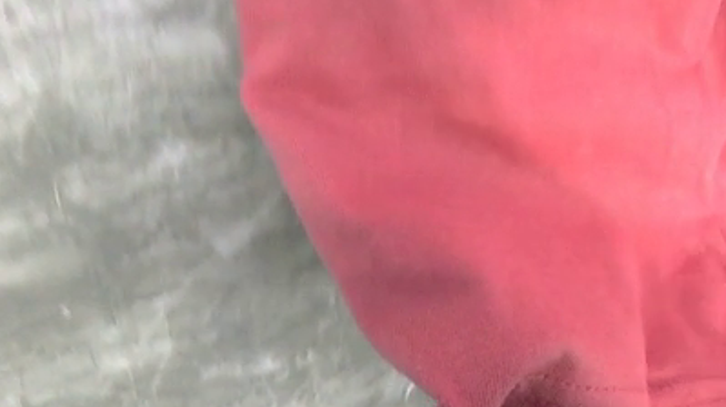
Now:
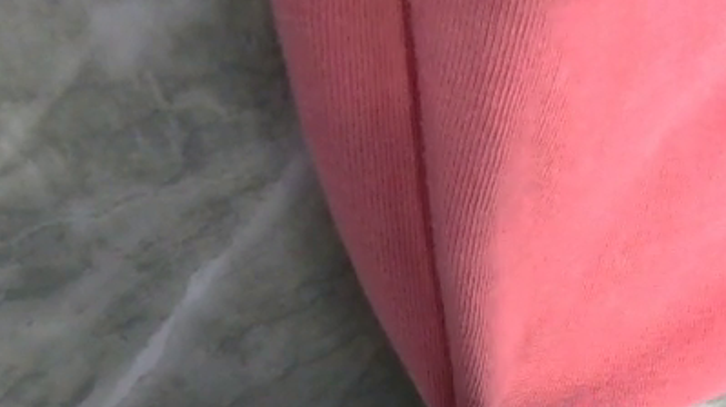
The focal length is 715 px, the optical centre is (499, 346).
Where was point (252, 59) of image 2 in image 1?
moved
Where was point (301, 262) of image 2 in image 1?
moved
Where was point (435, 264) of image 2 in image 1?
moved
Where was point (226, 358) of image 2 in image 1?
moved
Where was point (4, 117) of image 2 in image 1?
out of view
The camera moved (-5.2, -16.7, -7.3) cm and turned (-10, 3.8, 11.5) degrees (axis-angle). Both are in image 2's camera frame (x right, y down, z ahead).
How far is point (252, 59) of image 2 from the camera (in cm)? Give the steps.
Match in image 1: it moved, so can't triangulate
Depth ≈ 8.6 cm
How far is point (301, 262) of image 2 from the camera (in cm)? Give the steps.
Match in image 1: it moved, so can't triangulate
Depth ≈ 10.7 cm
